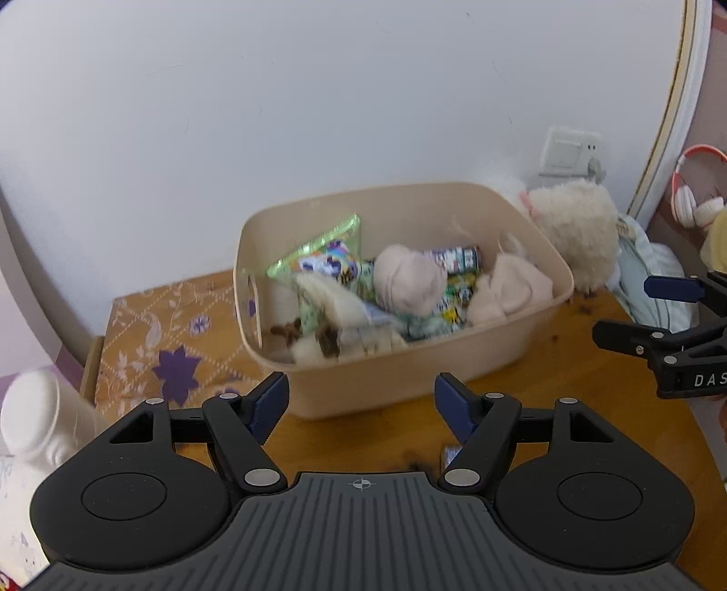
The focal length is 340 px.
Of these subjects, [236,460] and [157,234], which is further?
[157,234]

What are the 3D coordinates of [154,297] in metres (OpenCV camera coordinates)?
(-0.296, -0.008, 0.418)

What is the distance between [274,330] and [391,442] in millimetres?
174

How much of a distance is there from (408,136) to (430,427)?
0.341 metres

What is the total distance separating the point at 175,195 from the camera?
0.347m

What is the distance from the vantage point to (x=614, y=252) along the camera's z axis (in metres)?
0.357

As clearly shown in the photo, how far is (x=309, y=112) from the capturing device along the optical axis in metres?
0.337

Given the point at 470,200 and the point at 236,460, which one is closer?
the point at 236,460

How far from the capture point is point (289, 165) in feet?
1.221

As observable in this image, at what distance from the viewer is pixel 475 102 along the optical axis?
37.3 cm

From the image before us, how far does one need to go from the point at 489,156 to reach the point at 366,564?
0.504m

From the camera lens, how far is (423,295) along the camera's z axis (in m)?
0.300

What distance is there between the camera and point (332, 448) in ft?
0.945

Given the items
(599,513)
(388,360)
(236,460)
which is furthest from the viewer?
(388,360)

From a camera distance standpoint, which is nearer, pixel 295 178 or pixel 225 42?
pixel 225 42

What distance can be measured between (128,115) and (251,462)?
1.293ft

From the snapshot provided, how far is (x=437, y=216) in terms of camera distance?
0.392 m

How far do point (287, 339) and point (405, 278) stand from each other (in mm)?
148

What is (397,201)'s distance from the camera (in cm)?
37.6

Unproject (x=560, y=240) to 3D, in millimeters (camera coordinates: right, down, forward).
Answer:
(273, -85, 398)

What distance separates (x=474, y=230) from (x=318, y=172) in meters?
0.207

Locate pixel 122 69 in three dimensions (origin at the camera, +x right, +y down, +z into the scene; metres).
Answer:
(-0.259, -0.252, 0.226)

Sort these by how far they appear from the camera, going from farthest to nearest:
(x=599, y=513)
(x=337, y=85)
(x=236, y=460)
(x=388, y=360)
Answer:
(x=337, y=85)
(x=388, y=360)
(x=236, y=460)
(x=599, y=513)
